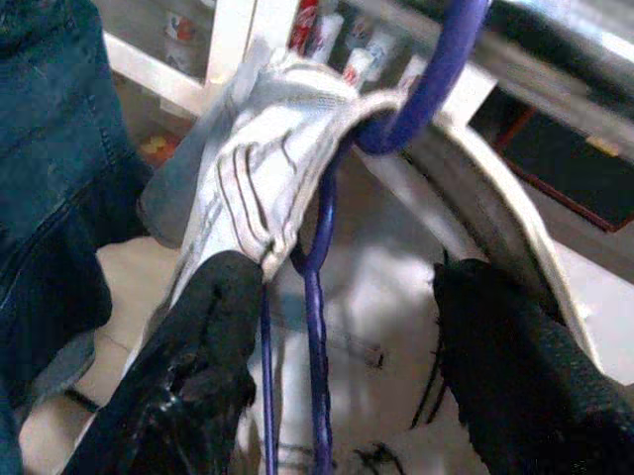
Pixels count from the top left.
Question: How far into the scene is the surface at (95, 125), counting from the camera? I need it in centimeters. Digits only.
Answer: 30.6

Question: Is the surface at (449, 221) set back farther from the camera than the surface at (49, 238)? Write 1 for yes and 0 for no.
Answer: 0

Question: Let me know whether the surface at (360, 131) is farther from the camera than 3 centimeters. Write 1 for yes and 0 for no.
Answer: 1

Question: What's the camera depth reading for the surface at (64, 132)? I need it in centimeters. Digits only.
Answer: 28.0

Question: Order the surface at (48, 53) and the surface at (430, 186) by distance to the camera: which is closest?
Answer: surface at (430, 186)

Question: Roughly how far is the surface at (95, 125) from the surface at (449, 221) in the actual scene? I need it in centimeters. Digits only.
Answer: 30.4

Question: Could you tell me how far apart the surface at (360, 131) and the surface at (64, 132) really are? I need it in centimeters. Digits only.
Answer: 27.9

